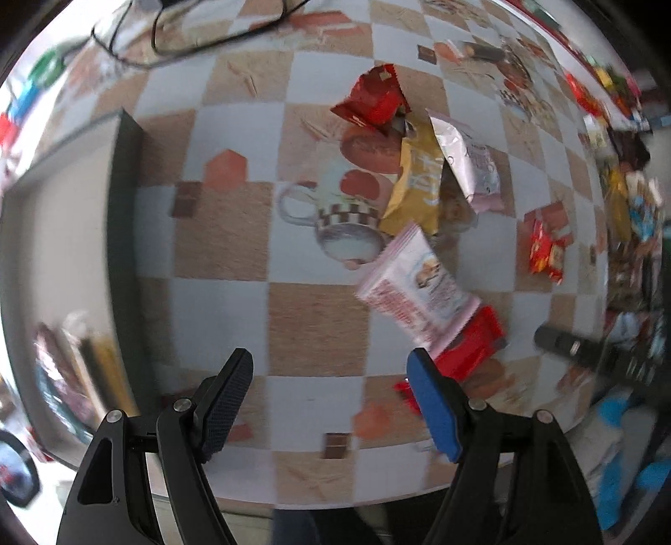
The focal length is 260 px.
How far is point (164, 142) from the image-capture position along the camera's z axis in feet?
0.486

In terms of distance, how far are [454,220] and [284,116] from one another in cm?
15.7

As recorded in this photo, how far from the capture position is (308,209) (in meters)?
0.171

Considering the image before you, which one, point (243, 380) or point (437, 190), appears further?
point (437, 190)

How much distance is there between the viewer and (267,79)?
0.157 metres

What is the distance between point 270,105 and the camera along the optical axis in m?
0.160

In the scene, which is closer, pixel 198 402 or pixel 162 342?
pixel 198 402

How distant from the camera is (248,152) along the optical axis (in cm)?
16.1

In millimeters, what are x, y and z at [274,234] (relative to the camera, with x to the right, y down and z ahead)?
(-38, -34, 169)

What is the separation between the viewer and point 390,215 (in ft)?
0.573

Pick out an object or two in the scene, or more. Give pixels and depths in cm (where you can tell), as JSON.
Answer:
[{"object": "yellow packet", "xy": [417, 188], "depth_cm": 17.0}, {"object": "black cable", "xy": [205, 48]}, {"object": "pink-white packet", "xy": [414, 289], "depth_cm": 17.4}, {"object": "grey tray", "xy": [122, 234], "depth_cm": 14.4}, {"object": "dark bar", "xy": [587, 348]}, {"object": "long red packet", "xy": [469, 343], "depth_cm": 18.4}]

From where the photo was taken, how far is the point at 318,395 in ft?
0.592

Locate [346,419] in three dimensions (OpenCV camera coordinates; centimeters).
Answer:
(1.3, 10.6, 18.5)

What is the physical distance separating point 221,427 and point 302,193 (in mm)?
149

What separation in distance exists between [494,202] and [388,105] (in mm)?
113

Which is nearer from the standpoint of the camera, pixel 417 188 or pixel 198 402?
pixel 198 402

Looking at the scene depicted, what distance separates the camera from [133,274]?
0.155 m

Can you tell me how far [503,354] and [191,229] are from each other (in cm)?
29.3
